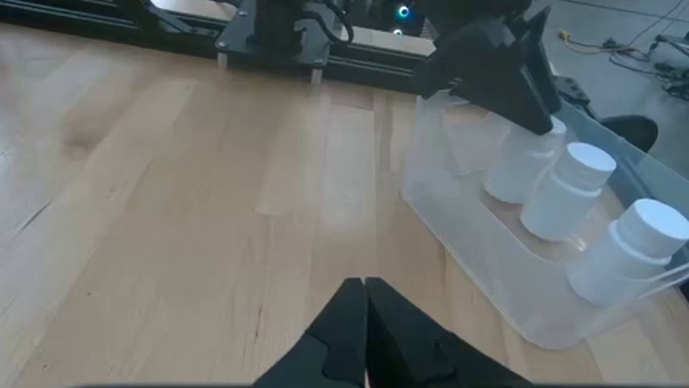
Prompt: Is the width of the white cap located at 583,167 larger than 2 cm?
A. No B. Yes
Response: B

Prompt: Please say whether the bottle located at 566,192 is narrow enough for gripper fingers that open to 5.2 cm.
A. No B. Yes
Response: B

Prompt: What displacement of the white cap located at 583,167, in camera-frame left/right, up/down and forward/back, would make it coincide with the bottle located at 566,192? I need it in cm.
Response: Left 0.6 cm, then down 1.6 cm, then forward 1.2 cm.

